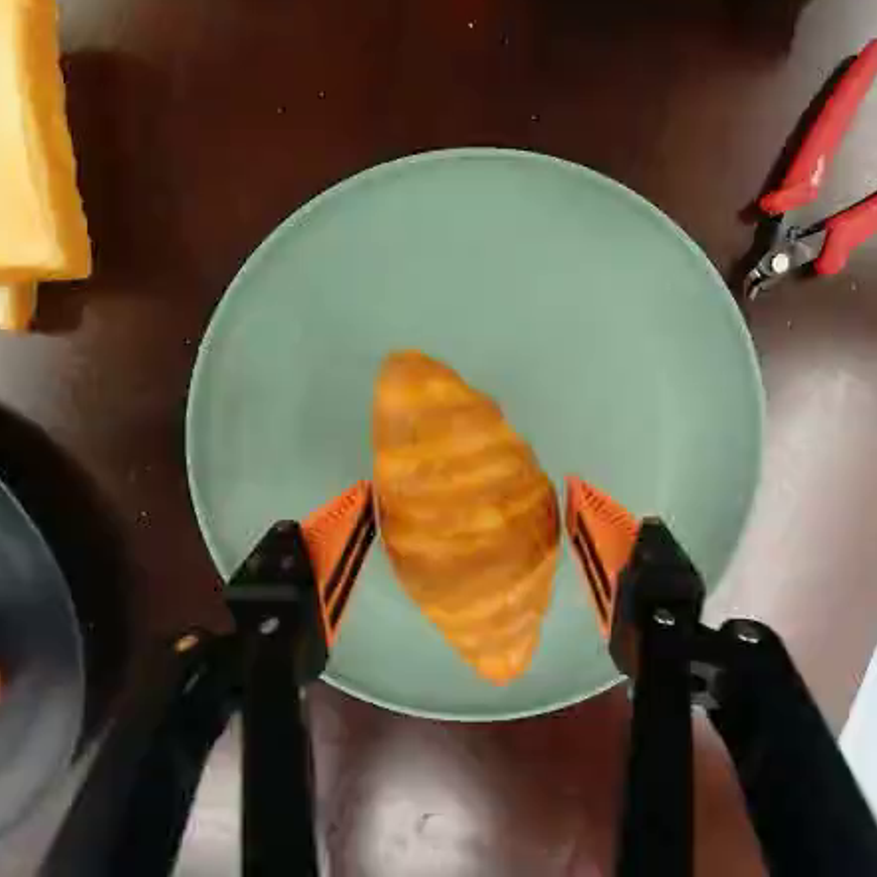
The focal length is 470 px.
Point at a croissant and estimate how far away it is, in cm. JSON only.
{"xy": [471, 520], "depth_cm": 15.6}
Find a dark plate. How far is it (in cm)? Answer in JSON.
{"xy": [6, 610], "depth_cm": 22.3}
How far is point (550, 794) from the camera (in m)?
0.259
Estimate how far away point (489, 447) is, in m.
0.159
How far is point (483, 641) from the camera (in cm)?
17.1
